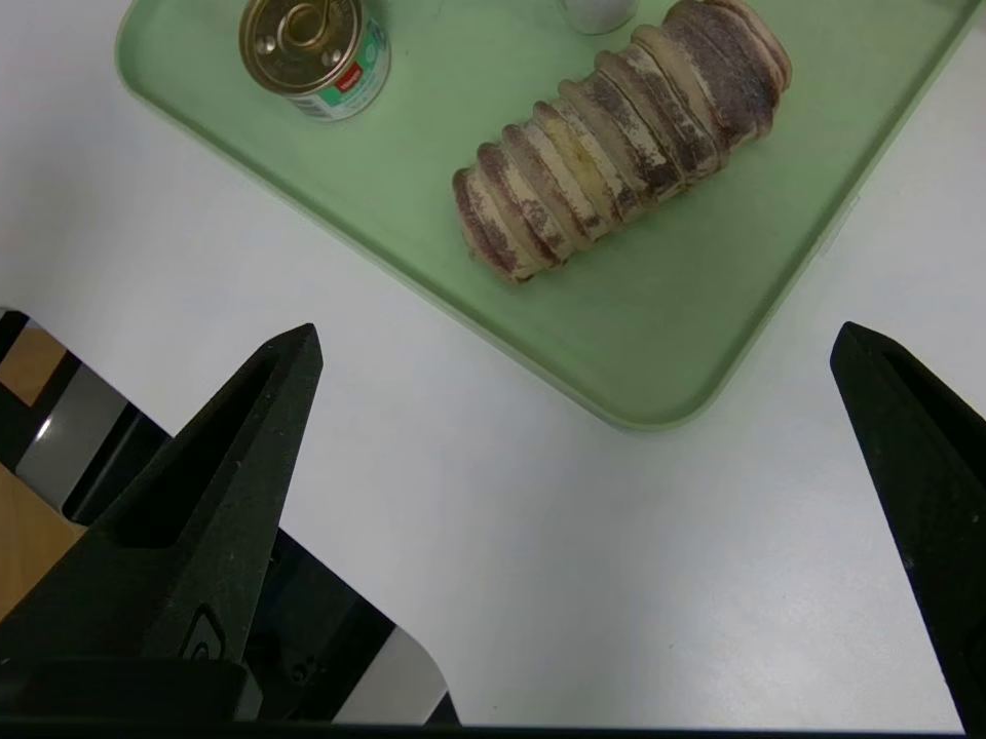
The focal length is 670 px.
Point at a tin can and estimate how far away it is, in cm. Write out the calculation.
Pixel: (312, 42)
Endpoints: (242, 60), (389, 60)
Size in the image = 389 - 242 = 147 px
True size ≈ 7.0 cm
Depth = focal length · true size / size in the image = 670 · 7.0 / 147 = 31.9 cm
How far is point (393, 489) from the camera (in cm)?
33.0
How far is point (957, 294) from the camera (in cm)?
27.7
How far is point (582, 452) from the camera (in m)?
0.309
